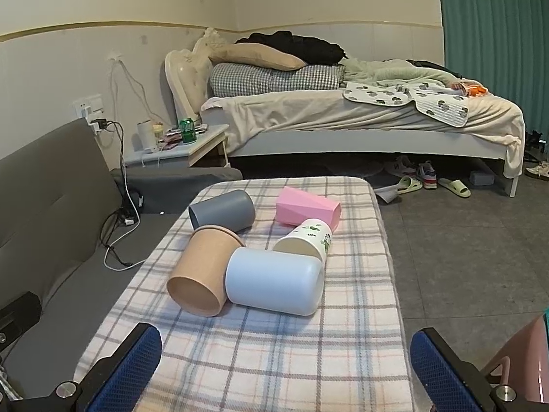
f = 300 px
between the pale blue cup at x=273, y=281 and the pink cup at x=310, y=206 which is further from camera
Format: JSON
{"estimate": "pink cup"}
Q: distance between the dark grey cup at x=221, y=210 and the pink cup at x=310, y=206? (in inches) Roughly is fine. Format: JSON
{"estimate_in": 6}
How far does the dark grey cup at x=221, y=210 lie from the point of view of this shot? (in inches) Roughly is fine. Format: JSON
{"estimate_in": 19}
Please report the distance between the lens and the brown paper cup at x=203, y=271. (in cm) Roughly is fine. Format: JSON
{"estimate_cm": 33}
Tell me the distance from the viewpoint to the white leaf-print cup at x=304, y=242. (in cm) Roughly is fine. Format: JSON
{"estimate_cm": 37}
